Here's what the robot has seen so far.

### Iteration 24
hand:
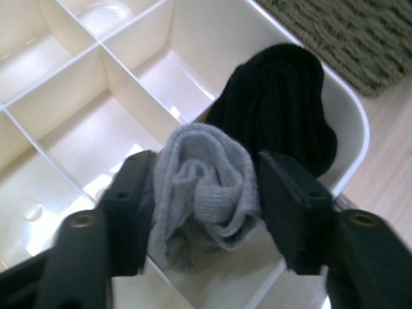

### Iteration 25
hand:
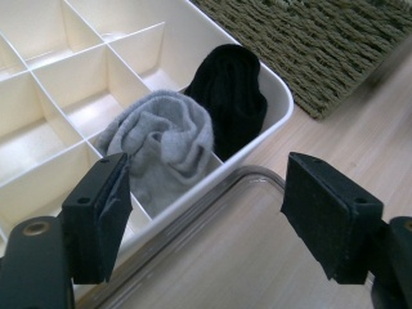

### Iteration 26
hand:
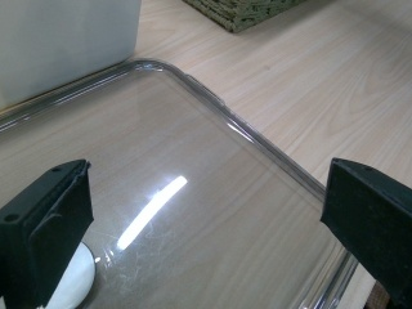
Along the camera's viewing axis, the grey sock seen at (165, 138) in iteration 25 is one hundred forty-six millimetres out.
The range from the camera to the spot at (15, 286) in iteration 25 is forty-seven millimetres.
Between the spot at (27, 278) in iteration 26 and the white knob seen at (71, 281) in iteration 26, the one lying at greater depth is the white knob seen at (71, 281) in iteration 26.
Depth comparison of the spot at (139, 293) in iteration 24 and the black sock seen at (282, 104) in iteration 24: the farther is the spot at (139, 293) in iteration 24.
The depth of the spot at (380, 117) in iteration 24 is two hundred forty millimetres.
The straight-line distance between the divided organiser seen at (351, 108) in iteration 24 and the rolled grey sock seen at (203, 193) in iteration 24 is eighty-seven millimetres.
